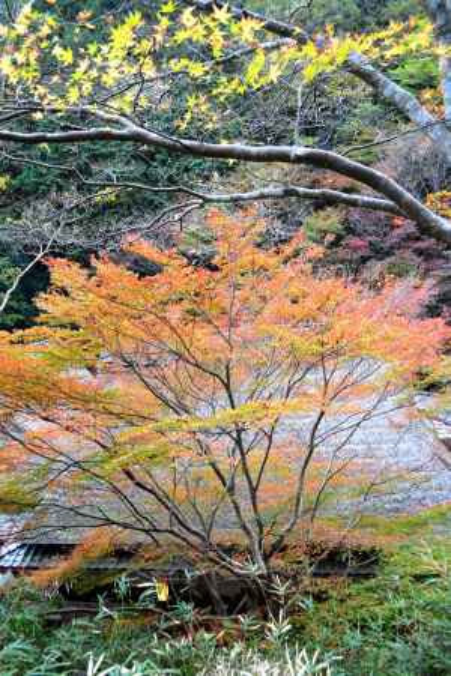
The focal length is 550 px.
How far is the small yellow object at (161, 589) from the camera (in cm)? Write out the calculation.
Endpoints: (161, 579), (161, 602)
Physical size ≈ 10.5 cm
Size in the image = 602 − 579 = 23 px
Distance from the camera = focal length × physical size ÷ size in the image = 550 × 10.5 ÷ 23 = 251.1 cm
